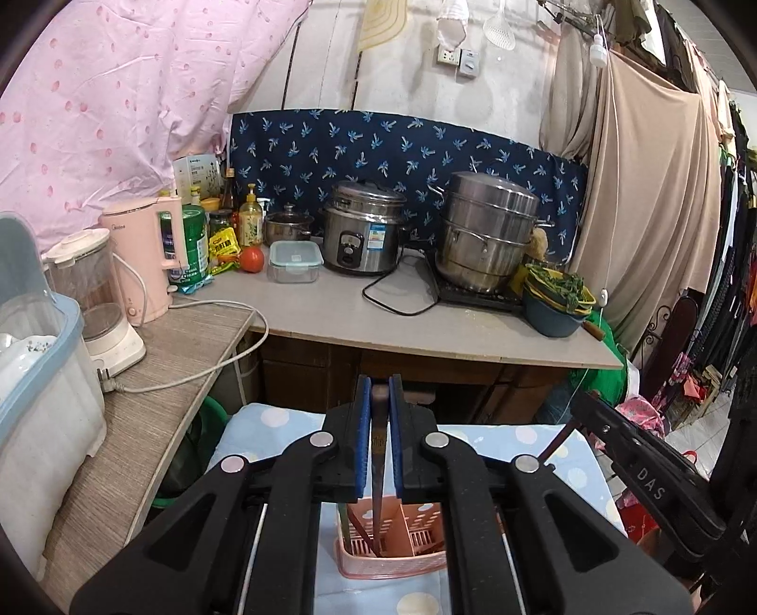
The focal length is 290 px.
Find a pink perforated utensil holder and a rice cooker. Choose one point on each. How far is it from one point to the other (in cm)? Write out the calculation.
Pink perforated utensil holder: at (419, 534), depth: about 28.8 cm
Rice cooker: at (364, 231), depth: about 80.1 cm
Gap in the image plane: about 51.5 cm
Depth gap = 80.1 - 28.8 = 51.3 cm
Total distance = sqrt(gap in the image plane^2 + depth gap^2) = sqrt(51.5^2 + 51.3^2) = 72.7 cm
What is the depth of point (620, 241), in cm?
88.6
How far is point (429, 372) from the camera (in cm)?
77.5
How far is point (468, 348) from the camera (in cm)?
64.4
